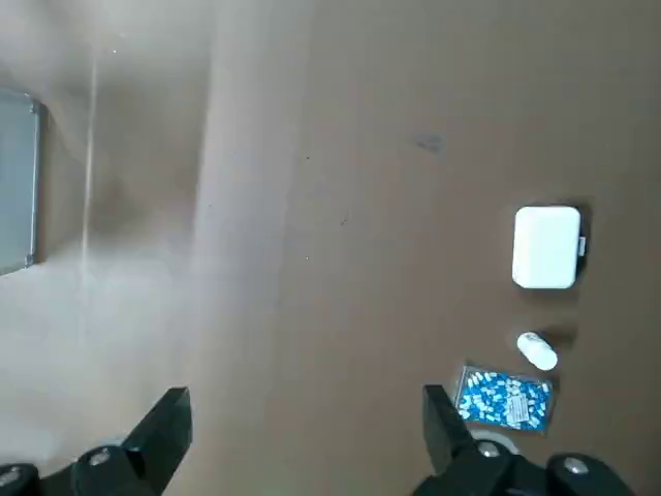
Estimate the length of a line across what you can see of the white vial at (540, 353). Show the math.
Physical span ≈ 6.1 cm
Opposite edges: (522, 334), (552, 367)
Span in pixels = √((552 - 522)² + (367 - 334)²) = 45 px
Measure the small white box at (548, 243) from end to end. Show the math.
Physical span ≈ 10.7 cm
Opposite edges: (546, 287), (550, 205)
Span in pixels = √((550 - 546)² + (287 - 205)²) = 82 px
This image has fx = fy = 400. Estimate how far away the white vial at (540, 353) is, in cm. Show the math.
Distance from the camera = focal length × physical span / span in pixels = 400 × 6.1 / 45 = 54.2 cm
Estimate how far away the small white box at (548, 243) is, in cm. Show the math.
Distance from the camera = focal length × physical span / span in pixels = 400 × 10.7 / 82 = 52.2 cm
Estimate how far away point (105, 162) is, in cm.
56.7
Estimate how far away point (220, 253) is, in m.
0.581
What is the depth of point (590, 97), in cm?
51.2
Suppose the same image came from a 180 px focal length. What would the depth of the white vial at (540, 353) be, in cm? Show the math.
Distance from the camera = focal length × physical span / span in pixels = 180 × 6.1 / 45 = 24.4 cm
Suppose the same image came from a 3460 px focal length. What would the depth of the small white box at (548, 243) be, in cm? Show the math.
Distance from the camera = focal length × physical span / span in pixels = 3460 × 10.7 / 82 = 451.5 cm
